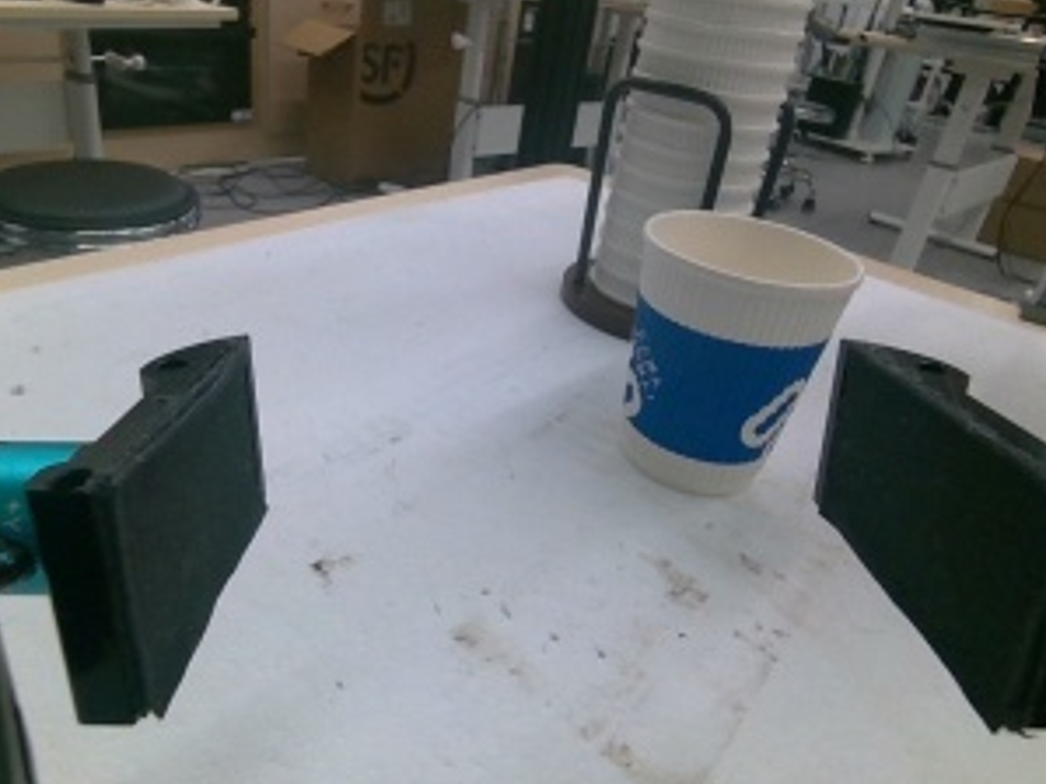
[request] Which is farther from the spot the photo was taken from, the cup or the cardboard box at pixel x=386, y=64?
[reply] cardboard box
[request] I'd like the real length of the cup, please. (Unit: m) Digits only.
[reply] 0.11
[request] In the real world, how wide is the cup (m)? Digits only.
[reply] 0.06
